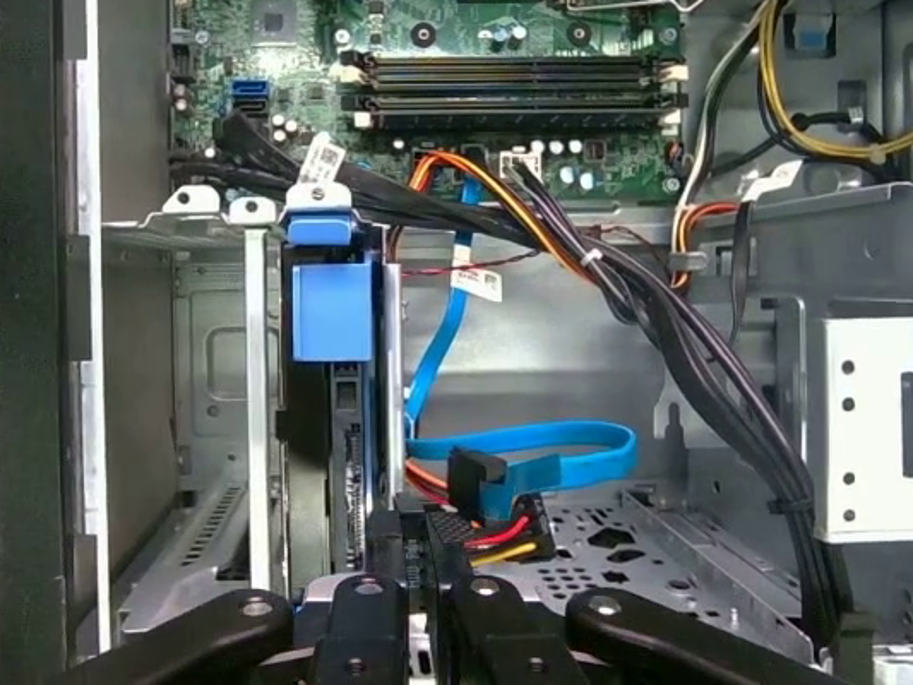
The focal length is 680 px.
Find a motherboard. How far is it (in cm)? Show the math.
Pixel: (369, 4)
Edge pixels: (172, 33), (680, 33)
Apparent span = 680 − 172 = 508 px
True span ≈ 24.5 cm
Depth = focal length × true span ÷ apparent span = 680 × 24.5 ÷ 508 = 32.8 cm
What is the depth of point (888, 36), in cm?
33.9
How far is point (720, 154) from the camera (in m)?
0.338
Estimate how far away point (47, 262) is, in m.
0.166
